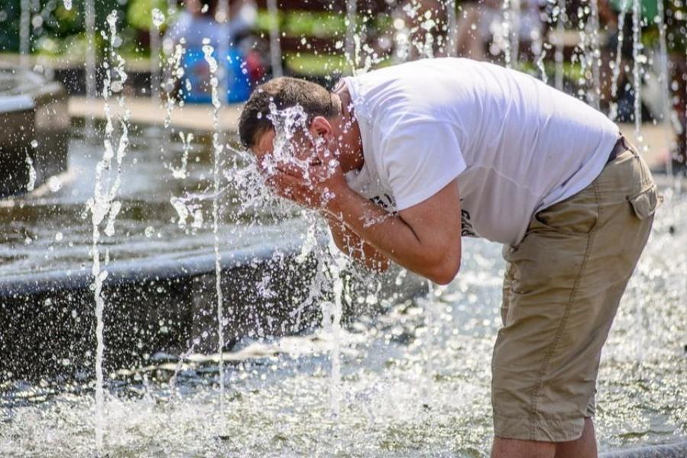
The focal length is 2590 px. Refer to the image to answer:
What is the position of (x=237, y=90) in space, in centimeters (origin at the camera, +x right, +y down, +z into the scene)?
(-109, -143, 2670)

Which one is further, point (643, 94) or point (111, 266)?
point (643, 94)

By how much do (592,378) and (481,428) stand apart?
1.80 meters

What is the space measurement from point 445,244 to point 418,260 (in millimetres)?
93

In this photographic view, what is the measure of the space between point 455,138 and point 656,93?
17593 mm

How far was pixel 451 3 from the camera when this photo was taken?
68.7 feet

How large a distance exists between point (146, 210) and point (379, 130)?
285 inches

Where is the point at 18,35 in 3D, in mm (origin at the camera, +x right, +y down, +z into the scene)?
(-3703, -2208, 29547)

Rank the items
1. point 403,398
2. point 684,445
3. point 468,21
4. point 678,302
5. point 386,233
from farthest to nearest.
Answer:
1. point 468,21
2. point 678,302
3. point 403,398
4. point 684,445
5. point 386,233

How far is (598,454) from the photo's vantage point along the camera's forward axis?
23.4 ft

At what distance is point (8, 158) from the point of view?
1365 centimetres

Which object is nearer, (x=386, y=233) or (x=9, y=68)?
(x=386, y=233)

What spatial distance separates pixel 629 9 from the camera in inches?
863

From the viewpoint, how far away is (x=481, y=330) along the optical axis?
36.8 ft

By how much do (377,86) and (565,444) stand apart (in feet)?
4.02

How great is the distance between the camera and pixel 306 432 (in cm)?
810

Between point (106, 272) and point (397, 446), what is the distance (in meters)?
2.04

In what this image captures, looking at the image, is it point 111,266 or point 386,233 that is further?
point 111,266

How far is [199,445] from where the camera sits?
7770mm

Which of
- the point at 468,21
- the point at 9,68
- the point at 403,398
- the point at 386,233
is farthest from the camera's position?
the point at 468,21

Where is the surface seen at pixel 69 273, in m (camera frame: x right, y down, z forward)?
(-1.01, 0.16, 9.52)

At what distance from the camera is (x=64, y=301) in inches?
370

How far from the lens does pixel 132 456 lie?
7.55 metres
